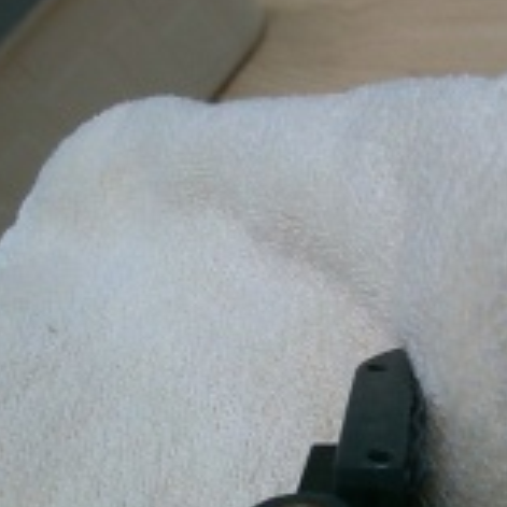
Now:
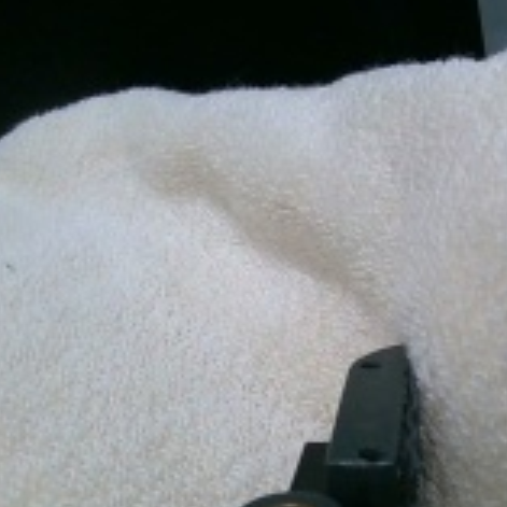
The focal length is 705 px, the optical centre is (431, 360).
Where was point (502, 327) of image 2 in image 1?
moved
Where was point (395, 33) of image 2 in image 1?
out of view
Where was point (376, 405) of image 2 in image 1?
on the gripper
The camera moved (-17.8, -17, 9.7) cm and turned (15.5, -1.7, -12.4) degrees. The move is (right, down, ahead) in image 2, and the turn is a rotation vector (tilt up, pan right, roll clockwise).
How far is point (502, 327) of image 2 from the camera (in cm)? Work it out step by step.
Match in image 1: it moved, so can't triangulate
Estimated depth ≈ 9.1 cm
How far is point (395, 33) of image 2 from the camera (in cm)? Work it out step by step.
Match in image 1: out of view, so can't triangulate
Estimated depth ≈ 128.6 cm
